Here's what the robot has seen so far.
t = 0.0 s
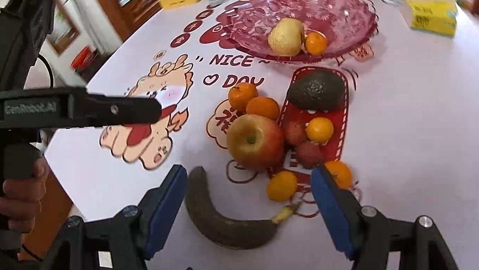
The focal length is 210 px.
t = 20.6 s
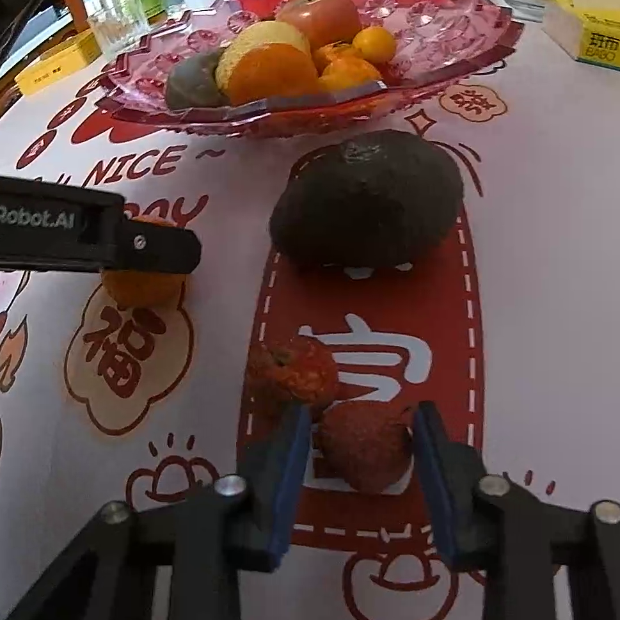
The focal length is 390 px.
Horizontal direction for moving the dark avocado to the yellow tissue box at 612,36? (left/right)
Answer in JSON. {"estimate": "right"}
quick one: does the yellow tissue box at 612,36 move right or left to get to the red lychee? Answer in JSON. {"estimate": "left"}
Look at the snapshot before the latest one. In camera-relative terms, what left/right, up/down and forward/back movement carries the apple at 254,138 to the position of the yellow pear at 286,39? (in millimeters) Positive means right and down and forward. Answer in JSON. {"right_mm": 54, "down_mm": -145, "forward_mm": 96}
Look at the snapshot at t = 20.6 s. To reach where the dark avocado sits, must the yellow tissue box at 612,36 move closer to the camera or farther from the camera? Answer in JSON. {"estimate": "closer"}
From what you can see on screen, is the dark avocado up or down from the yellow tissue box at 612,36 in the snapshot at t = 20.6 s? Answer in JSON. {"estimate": "down"}
